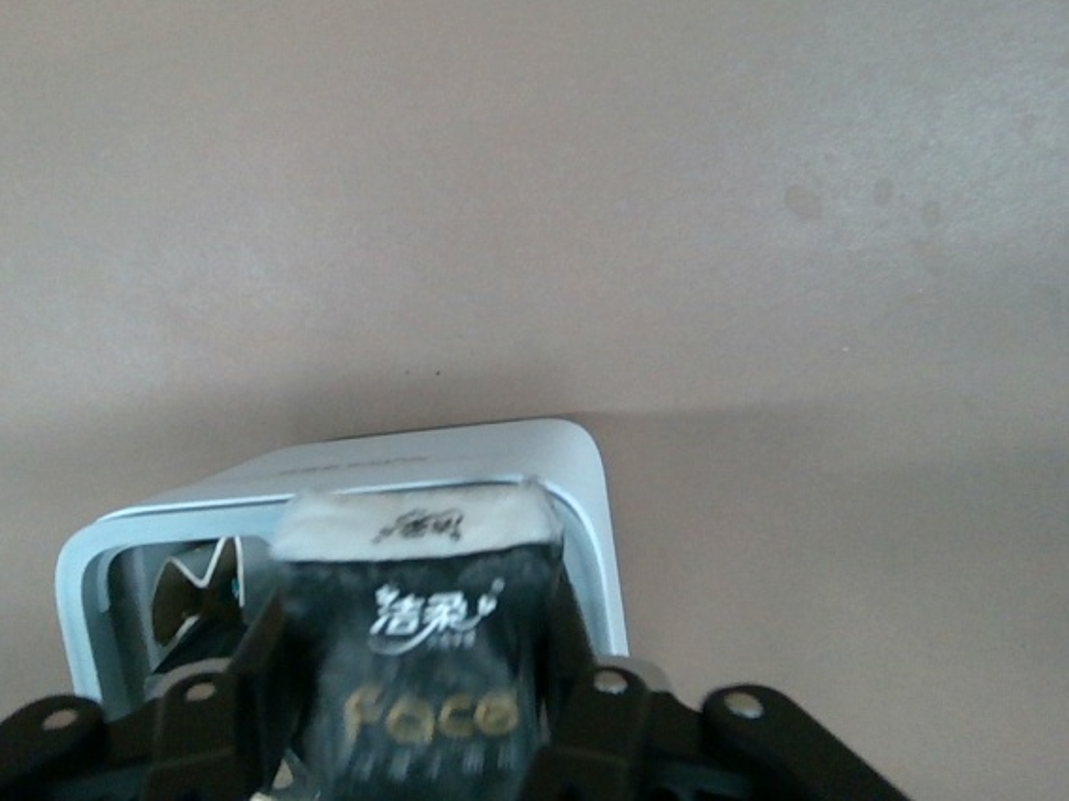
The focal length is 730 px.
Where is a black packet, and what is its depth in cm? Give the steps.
Location: (421, 660)
Edges: (312, 652), (556, 638)
Span in the image = √((556 − 312)² + (652 − 638)²) = 244 px
Actual span ≈ 4.3 cm
Distance = focal length × actual span ÷ span in the image = 730 × 4.3 ÷ 244 = 12.9 cm
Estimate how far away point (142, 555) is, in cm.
21.2
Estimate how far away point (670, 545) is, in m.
0.28
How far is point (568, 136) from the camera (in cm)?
27.9
